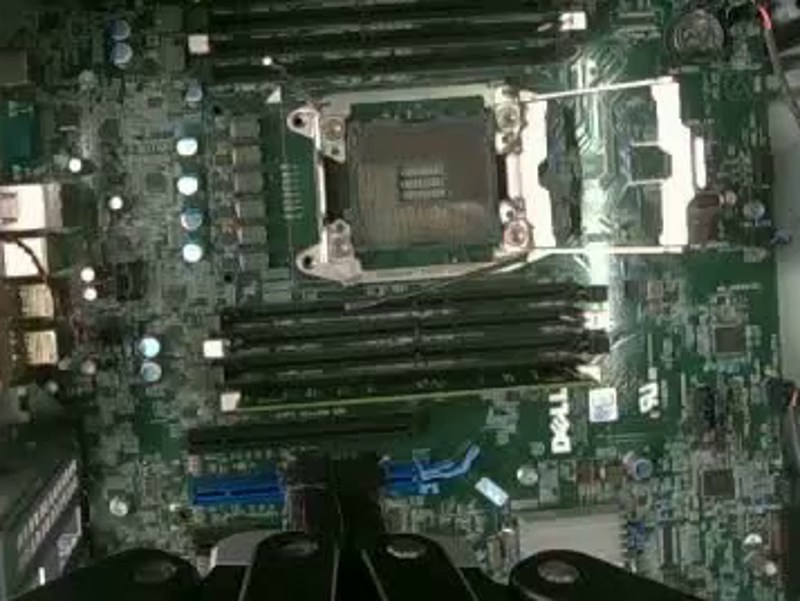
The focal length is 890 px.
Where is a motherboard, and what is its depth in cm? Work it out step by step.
Pixel: (424, 214)
Endpoints: (5, 283), (774, 283)
Apparent size = 774 − 5 = 769 px
Physical size ≈ 30.6 cm
Depth = focal length × physical size / apparent size = 890 × 30.6 / 769 = 35.4 cm
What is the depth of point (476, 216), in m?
0.353
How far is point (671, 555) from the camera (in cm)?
36.1
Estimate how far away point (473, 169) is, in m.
0.353
